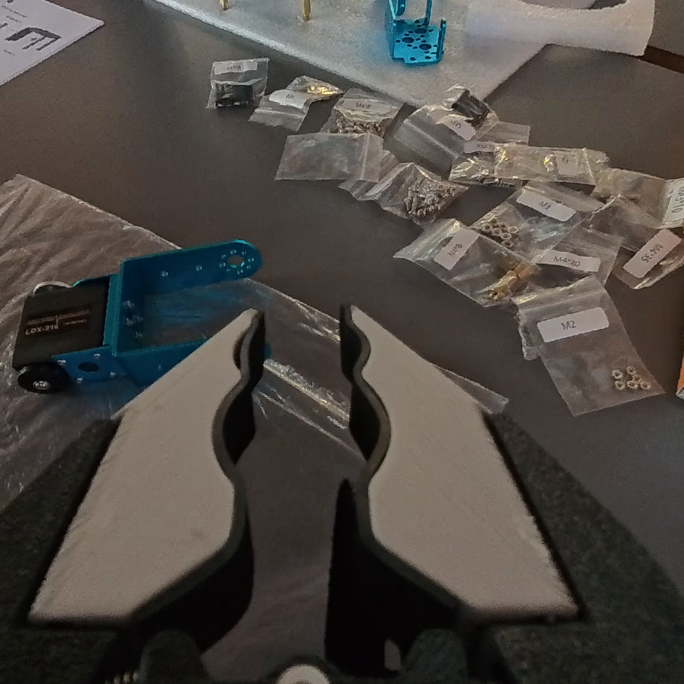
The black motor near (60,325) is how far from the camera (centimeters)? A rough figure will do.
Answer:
Approx. 22 cm.
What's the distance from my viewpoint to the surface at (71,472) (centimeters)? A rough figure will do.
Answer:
Approx. 8 cm.
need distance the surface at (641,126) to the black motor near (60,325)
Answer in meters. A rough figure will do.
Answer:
Approx. 0.34 m.
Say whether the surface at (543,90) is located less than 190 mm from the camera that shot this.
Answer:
Nope.
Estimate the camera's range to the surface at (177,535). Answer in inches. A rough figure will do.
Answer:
Approx. 3 in.
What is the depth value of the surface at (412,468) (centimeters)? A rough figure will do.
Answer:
Approx. 8 cm.
